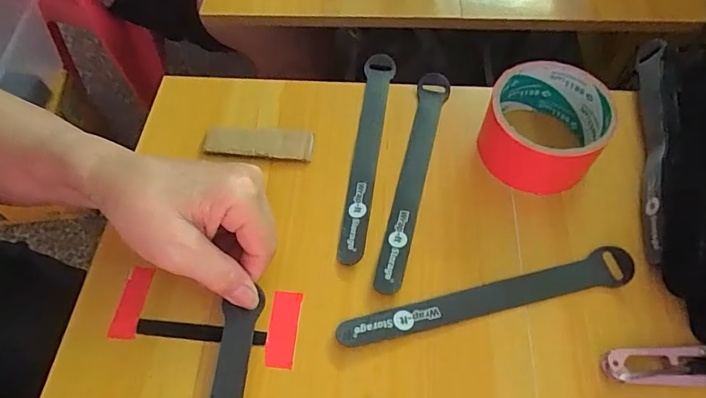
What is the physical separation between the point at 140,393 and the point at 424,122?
28.8 cm

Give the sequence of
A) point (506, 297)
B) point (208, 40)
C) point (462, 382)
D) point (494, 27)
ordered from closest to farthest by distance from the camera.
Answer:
point (462, 382)
point (506, 297)
point (494, 27)
point (208, 40)

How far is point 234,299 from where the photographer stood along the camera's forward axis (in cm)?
28.4

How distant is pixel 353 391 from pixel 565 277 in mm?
159

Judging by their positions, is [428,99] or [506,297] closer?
[506,297]

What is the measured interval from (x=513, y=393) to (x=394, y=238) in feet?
0.40

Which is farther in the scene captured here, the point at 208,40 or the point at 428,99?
the point at 208,40

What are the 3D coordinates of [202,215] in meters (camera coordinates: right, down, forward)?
(-0.084, 0.009, 0.258)

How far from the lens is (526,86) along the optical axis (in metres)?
0.36

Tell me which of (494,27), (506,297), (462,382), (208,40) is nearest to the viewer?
(462,382)

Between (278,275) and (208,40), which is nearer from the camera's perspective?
(278,275)

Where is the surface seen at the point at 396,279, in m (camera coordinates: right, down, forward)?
(0.029, 0.053, 0.305)

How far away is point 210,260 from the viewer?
0.862 ft

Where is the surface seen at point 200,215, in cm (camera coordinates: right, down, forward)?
(-8.5, 0.9, 25.7)

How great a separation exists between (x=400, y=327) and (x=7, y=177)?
11.54 inches

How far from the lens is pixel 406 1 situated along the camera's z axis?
2.105 ft

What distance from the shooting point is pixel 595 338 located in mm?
288

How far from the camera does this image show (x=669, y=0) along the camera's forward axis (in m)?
0.87

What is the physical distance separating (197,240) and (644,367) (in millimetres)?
272

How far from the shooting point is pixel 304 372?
282 mm

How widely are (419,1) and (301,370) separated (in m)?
0.54

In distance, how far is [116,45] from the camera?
82.4 centimetres

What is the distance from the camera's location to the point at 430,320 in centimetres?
29.5
